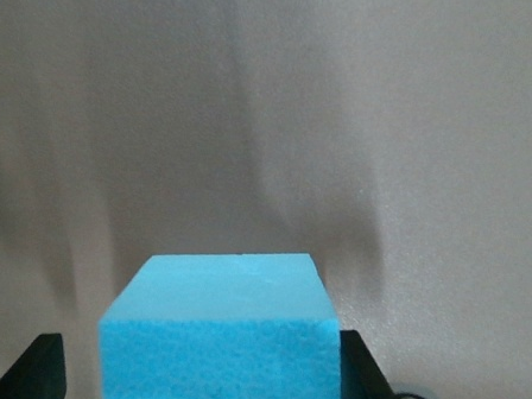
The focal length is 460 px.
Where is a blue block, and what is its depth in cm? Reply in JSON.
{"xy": [219, 349], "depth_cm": 11.1}
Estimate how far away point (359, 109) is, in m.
0.164
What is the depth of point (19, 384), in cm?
11.7
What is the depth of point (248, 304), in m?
0.120
